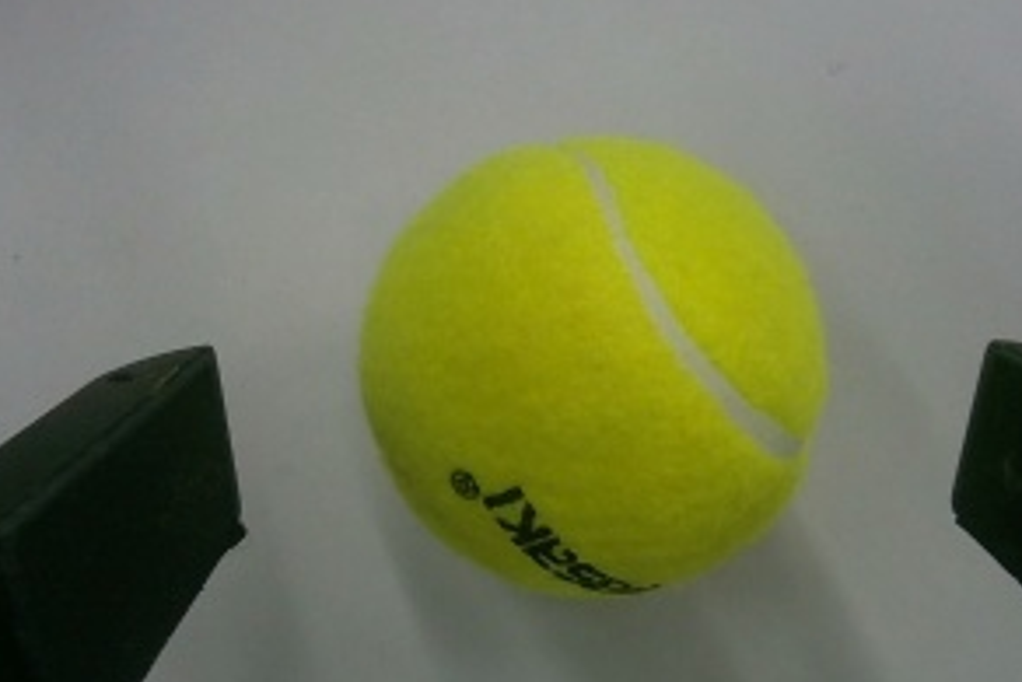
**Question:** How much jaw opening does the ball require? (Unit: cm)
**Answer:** approximately 5.9cm

